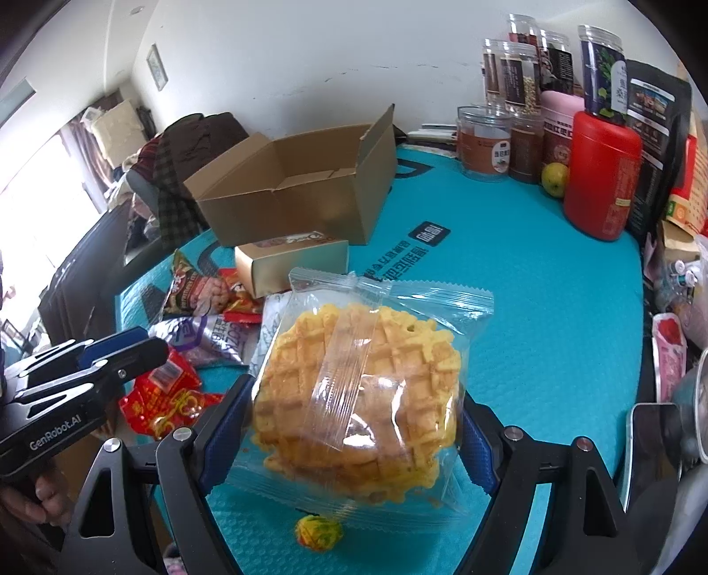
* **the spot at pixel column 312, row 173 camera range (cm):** 48.9
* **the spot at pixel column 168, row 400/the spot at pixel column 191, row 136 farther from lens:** spot at pixel column 191, row 136
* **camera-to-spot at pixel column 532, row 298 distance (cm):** 20.8
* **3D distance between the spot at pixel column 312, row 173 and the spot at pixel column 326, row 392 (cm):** 49.4
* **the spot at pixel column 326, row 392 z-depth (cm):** 9.0
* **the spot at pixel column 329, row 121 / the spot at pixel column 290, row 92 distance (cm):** 19.7
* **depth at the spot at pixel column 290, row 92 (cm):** 70.8
